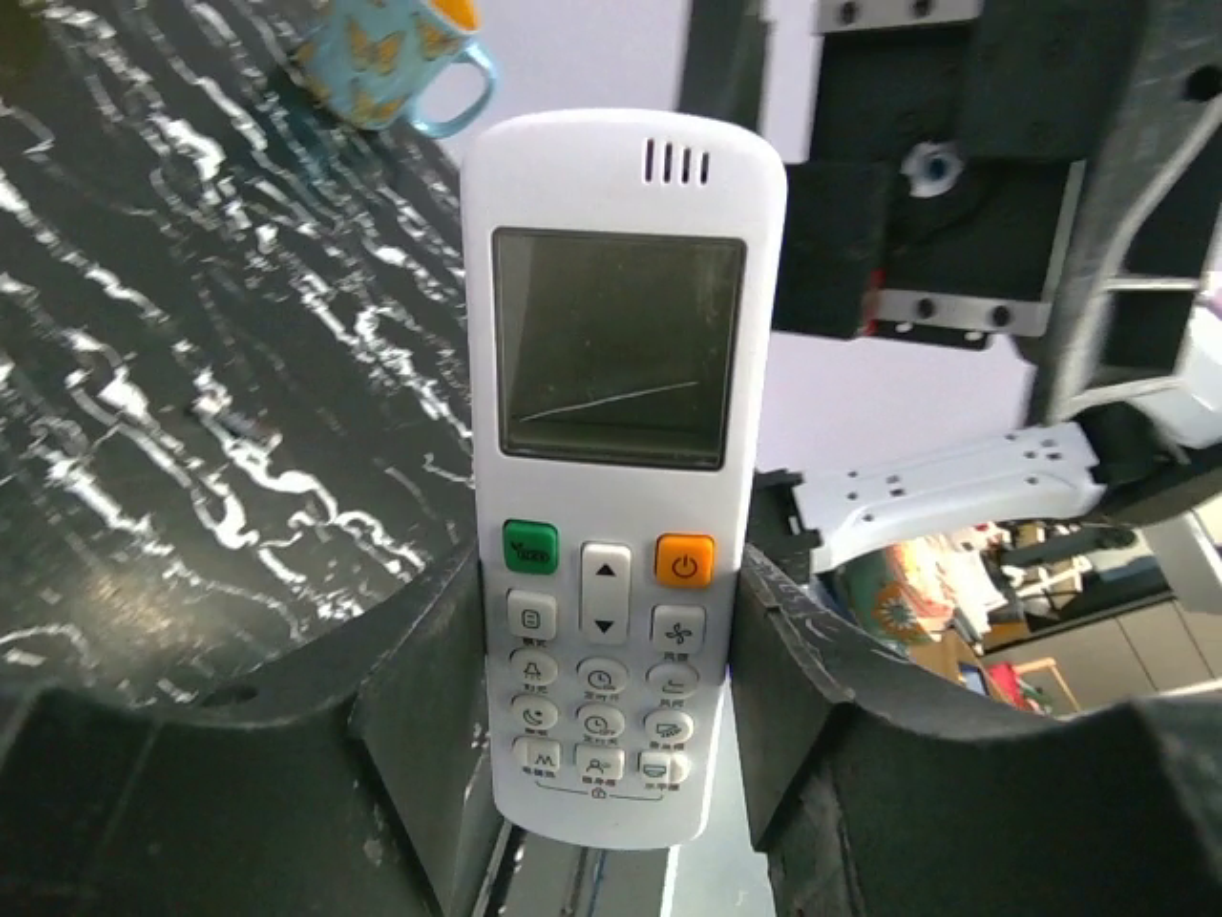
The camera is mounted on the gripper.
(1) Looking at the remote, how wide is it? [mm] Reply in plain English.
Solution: The remote is roughly 44 mm across.
